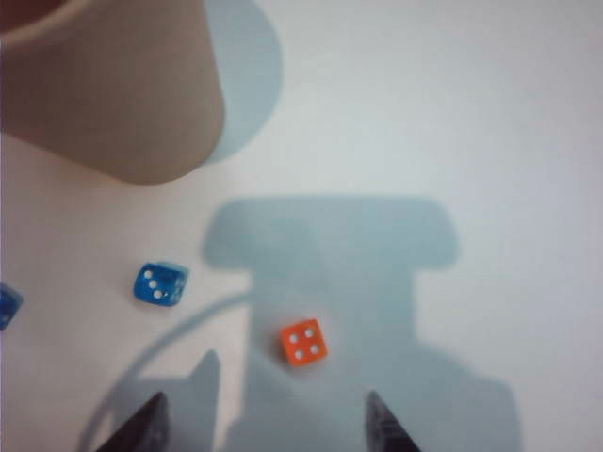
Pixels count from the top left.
**Distance from the jaw tips to the orange die along the approach axis? Roughly is fine. Say it as you would aloud.**
Three centimetres

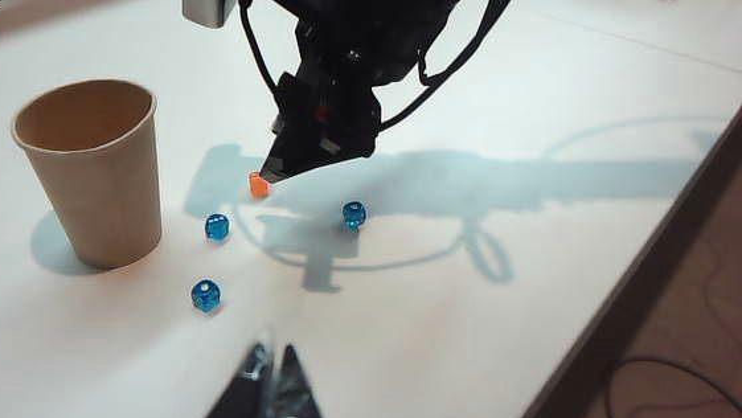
**Distance from the jaw tips to the cup along the approach axis? Roughly is fine. Say it as you would aloud.**
Nineteen centimetres

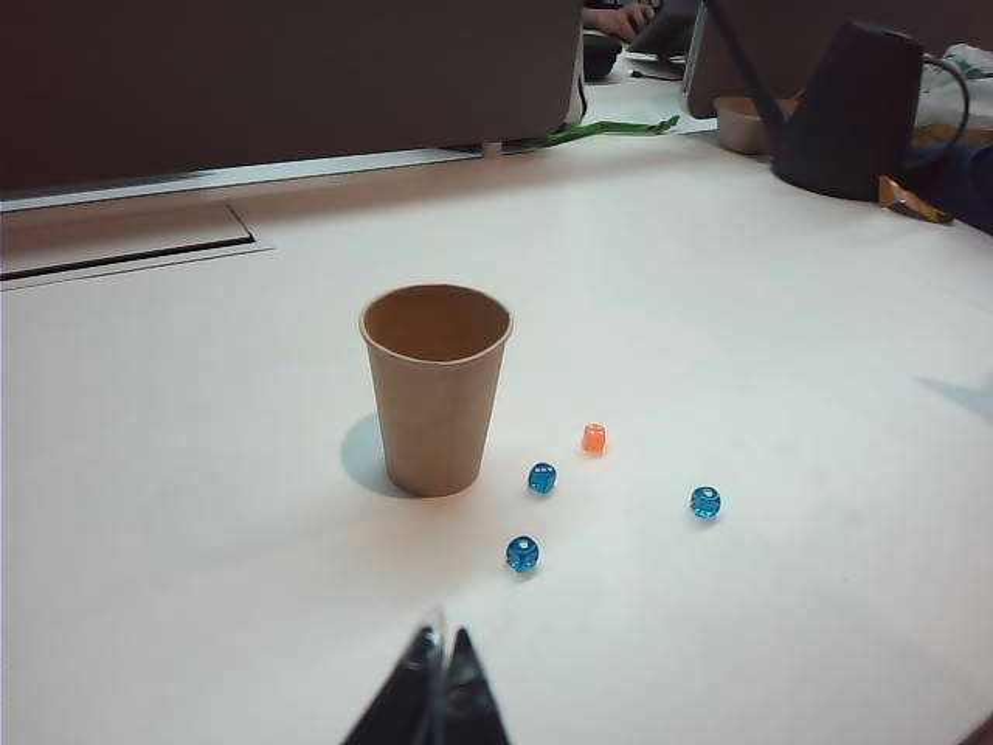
**Distance from the jaw tips to the paper cup along the approach axis? Roughly is fine. Say it as you would aloud.**
Twenty-one centimetres

